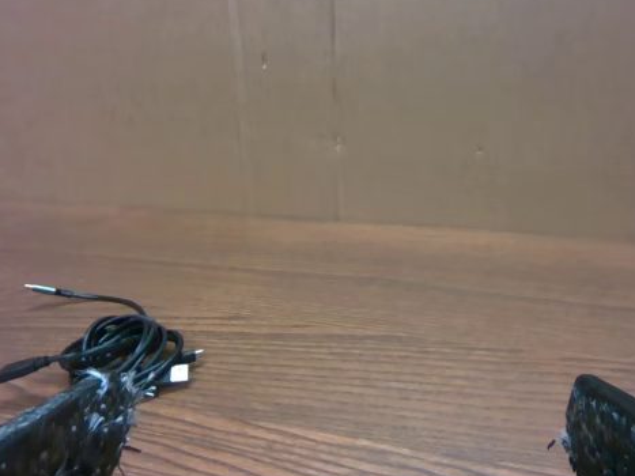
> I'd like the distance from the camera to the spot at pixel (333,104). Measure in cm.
about 59.5 cm
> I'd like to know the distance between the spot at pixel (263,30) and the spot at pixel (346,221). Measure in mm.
about 282 mm
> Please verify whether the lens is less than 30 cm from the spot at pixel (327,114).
no
